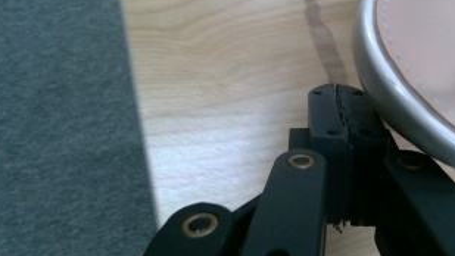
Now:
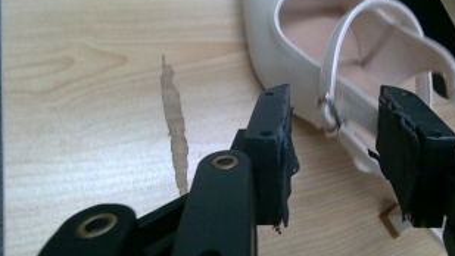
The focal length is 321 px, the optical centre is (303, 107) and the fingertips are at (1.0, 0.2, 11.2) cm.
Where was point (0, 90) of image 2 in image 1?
[122, 26]
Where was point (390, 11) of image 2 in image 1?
out of view
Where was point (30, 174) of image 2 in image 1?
[174, 131]
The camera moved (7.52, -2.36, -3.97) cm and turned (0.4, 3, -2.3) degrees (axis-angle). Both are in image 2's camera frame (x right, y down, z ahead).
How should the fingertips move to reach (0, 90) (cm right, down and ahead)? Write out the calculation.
Match in image 1: (122, 26)
Lens distortion: small
Without the rotation = (122, 26) rotated by (-0.4, -3, 2.3) degrees = (103, 18)
Parallax in x = 103 − 0 = 103 px
Pixels from centre = 103 − 303 = -200 px
Depth = (focal length × move right − pixels from centre × move ahead) / parallax = (321 × 7.52 − (-200) × (-3.97)) / 103 = (2413.92 − 794) / 103 = 1619.92 / 103 = 15.7 cm
Right of the camera ≈ -15.0 cm
Down from the camera ≈ -0.8 cm
From the fingertips = (right, down, depth) − fingertips = (-15.0, -0.8, 15.7) − (1.0, 0.2, 11.2) = (-16.0, -1.0, 4.5) cm
Between the fingers? no
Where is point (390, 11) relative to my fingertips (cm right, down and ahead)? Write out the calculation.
Match in image 1: out of view, so can't triangulate
Depth ≈ 16.7 cm
Right of the camera = (x − centre x) × depth / focal length = (390 − 303) × 16.7 / 321 = 4.5 cm
Down from the camera = (y − centre y) × depth / focal length = (11 − 107) × 16.7 / 321 = -5.0 cm
From the fingertips = (right, down, depth) − fingertips = (4.5, -5.0, 16.7) − (1.0, 0.2, 11.2) = (3.5, -5.2, 5.5) cm
Between the fingers? no
